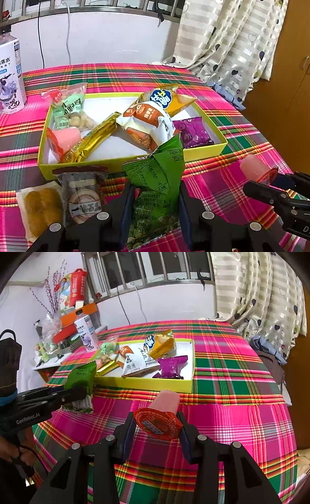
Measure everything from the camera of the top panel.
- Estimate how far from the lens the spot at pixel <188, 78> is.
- 22.3 in
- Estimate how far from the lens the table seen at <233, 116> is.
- 16.3 in
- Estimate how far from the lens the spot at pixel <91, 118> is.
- 9.7 in
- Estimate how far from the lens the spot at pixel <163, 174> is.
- 4.0 in
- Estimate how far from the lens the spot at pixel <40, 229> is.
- 4.1 in
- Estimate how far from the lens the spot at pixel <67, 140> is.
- 7.2 in
